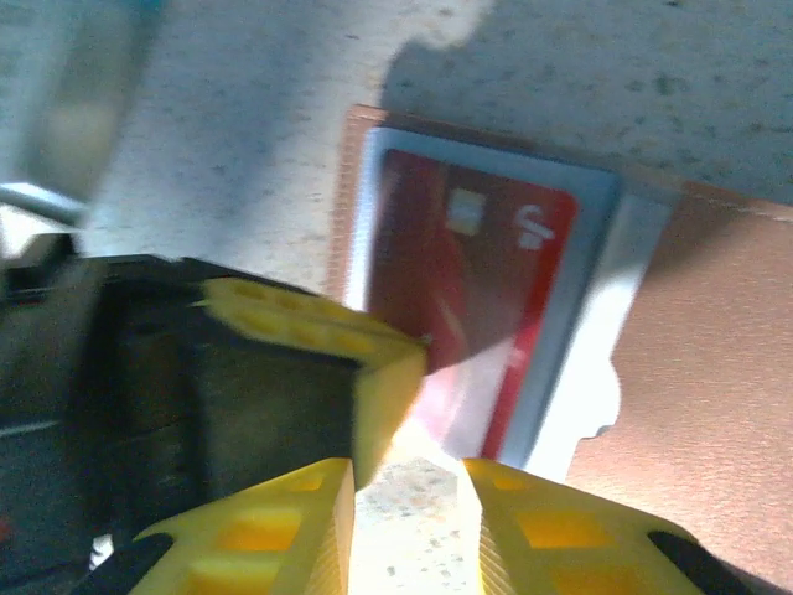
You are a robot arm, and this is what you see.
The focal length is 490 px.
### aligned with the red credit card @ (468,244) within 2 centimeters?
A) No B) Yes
A

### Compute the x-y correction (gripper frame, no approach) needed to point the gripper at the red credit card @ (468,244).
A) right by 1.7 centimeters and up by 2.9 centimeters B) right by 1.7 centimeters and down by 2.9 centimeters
A

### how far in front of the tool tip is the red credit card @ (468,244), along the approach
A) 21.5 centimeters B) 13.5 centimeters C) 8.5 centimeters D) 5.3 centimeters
D

